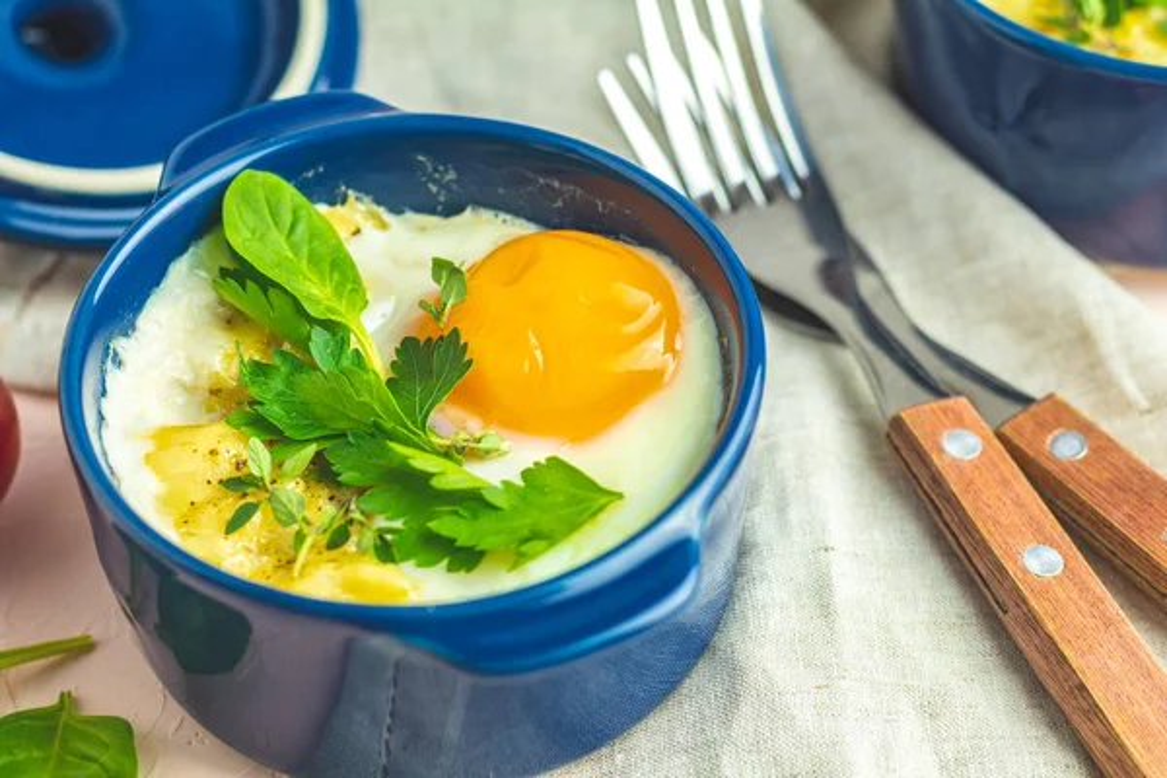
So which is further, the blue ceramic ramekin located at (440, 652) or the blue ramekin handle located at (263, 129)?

the blue ramekin handle

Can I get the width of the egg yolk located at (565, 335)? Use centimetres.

3.7 centimetres

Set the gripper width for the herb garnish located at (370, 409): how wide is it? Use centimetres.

5.0 centimetres

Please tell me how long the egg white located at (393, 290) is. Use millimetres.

95 millimetres

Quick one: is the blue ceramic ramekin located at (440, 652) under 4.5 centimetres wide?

no

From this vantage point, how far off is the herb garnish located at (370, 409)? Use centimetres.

33.3 centimetres

